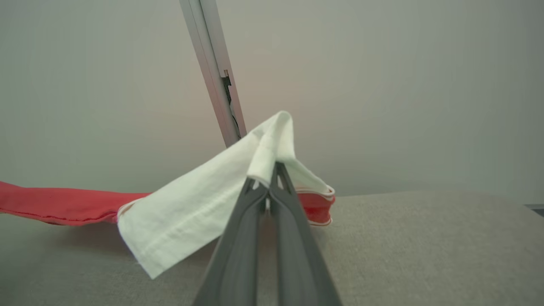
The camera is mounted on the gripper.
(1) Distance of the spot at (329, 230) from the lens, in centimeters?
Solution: 25.0 cm or so.
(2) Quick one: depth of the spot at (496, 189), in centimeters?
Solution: Its depth is about 52.5 cm.
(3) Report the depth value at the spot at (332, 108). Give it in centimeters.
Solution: The camera is 46.6 cm from the spot at (332, 108).
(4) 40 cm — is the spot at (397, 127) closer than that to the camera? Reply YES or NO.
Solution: NO
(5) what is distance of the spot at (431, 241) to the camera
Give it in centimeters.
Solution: Its depth is about 21.7 cm.
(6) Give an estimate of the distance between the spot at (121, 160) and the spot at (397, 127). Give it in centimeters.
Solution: I'd say 75.0 cm.
